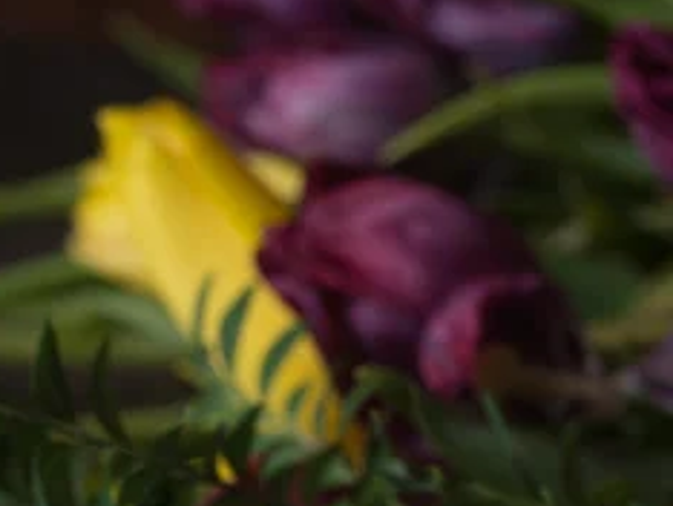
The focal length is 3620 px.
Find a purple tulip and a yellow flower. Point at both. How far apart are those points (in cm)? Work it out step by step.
Purple tulip: at (415, 283), depth ≈ 55.1 cm
Yellow flower: at (199, 242), depth ≈ 59.8 cm
Offset across the image ≈ 3.2 cm
Depth offset = 59.8 - 55.1 = 4.7 cm
Distance = √(offset across the image² + depth offset²) = √(3.2² + 4.7²) = 5.7 cm
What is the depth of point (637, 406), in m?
0.552
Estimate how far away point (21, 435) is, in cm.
49.1
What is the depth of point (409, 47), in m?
0.642
